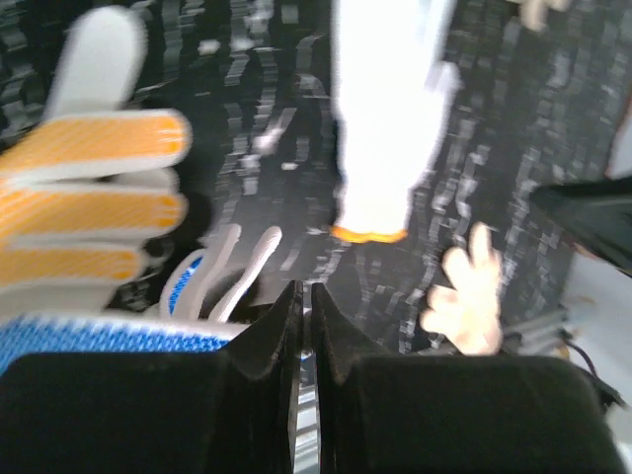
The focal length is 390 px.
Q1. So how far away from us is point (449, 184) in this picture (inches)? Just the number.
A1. 15.4

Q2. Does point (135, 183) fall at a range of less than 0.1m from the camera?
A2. no

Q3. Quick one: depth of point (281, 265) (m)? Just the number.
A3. 0.295

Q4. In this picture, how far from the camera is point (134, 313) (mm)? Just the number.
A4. 239

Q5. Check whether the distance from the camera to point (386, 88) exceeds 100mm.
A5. yes

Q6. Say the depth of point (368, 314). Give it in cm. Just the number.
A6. 37.6

